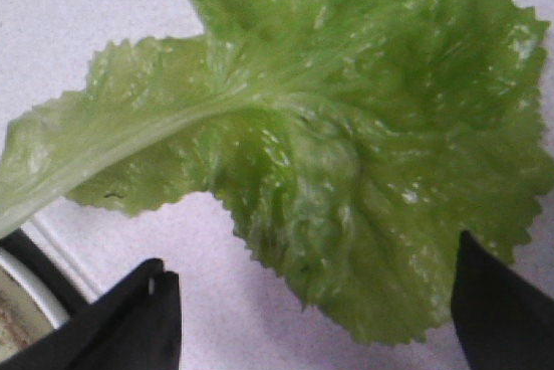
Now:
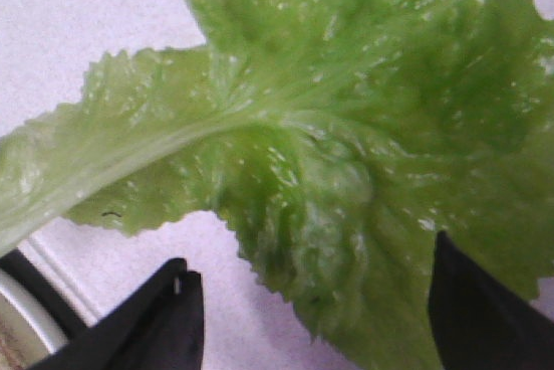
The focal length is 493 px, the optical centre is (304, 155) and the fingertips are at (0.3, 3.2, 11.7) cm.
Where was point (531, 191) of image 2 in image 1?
[506, 164]
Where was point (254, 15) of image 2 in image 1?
[249, 6]
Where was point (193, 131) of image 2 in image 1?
[191, 113]
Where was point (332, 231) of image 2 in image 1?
[321, 203]
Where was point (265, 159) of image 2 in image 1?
[259, 141]
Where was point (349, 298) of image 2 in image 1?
[336, 265]
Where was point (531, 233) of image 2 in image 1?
[506, 203]
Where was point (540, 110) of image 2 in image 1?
[515, 92]
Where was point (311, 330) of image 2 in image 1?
[301, 297]
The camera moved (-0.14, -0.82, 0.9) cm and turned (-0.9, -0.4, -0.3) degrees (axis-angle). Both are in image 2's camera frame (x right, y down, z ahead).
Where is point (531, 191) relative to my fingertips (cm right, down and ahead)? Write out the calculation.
Same point in image 1: (506, 164)
Lens distortion: small
Corrected for the turn = (506, 164) rotated by (0.9, 0.4, 0.3) degrees = (510, 157)
Shift in y = 157 - 191 = -34 px
Pixels from centre = 157 - 155 = 2 px
Depth = (focal length * move down - pixels from centre * move ahead) / shift = (493 * (-0.82) - 2 * 0.9) / (-34) = (-404.26 - 1.8) / (-34) = -406.06 / (-34) = 11.9 cm
Right of the camera = (x - centre x) * depth / focal length = (531 - 304) * 11.9 / 493 = 5.5 cm
Down from the camera = (y - centre y) * depth / focal length = (191 - 155) * 11.9 / 493 = 0.9 cm
Offset = (right, down, depth) - fingertips = (5.5, 0.9, 11.9) - (0.3, 3.2, 11.7) = (5.2, -2.3, 0.2) cm
Between the fingers? no
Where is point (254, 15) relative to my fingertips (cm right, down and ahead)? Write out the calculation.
Same point in image 1: (249, 6)
Lens distortion: small
Corrected for the turn = (249, 6) rotated by (0.9, 0.4, 0.3) degrees = (253, -3)
Shift in y = -3 - 15 = -18 px
Pixels from centre = -3 - 155 = -158 px
Depth = (focal length * move down - pixels from centre * move ahead) / shift = (493 * (-0.82) - (-158) * 0.9) / (-18) = (-404.26 - (-142.2)) / (-18) = -262.06 / (-18) = 14.6 cm
Right of the camera = (x - centre x) * depth / focal length = (254 - 304) * 14.6 / 493 = -1.5 cm
Down from the camera = (y - centre y) * depth / focal length = (15 - 155) * 14.6 / 493 = -4.1 cm
Offset = (right, down, depth) - fingertips = (-1.5, -4.1, 14.6) - (0.3, 3.2, 11.7) = (-1.8, -7.3, 2.9) cm
Between the fingers? no
